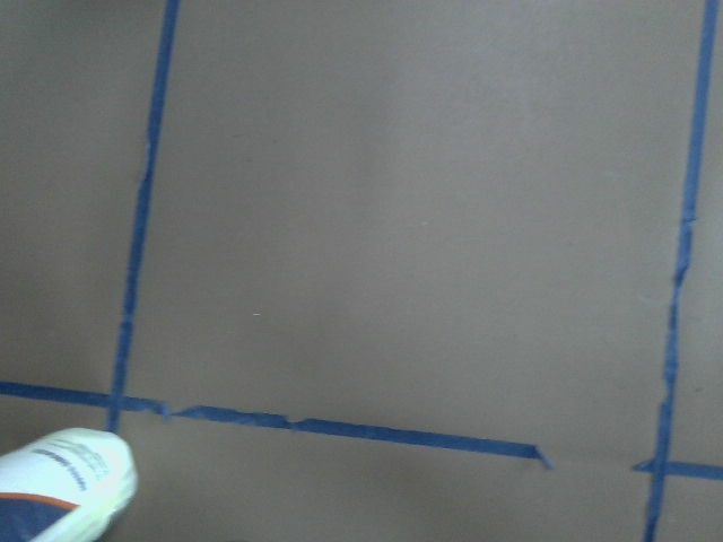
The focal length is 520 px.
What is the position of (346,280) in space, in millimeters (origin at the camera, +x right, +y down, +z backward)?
(-12, 8, -383)

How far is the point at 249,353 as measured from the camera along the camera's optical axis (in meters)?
0.382

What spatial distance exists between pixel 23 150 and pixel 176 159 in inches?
4.58

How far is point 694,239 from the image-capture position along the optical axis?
1.248ft

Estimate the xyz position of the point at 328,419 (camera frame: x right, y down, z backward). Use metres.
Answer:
(-0.025, 0.109, -0.379)

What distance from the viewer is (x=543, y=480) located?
37.4 cm

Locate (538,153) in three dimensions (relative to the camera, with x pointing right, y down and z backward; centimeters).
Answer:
(12.9, -8.6, -38.5)

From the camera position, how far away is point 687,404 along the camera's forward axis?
0.375 m

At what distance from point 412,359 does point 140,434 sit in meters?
0.205

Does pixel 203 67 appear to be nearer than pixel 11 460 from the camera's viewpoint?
No

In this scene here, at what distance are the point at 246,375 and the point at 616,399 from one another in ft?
0.878

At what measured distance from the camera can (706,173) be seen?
383 millimetres

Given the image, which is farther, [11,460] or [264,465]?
[264,465]

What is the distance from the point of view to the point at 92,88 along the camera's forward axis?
39.1 centimetres

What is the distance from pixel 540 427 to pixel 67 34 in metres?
0.457

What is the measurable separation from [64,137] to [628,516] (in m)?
0.497

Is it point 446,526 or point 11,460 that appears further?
point 446,526

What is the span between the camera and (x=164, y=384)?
15.02 inches

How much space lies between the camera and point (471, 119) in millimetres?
386

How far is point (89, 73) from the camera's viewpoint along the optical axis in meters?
0.392

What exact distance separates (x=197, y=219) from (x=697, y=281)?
1.210 ft
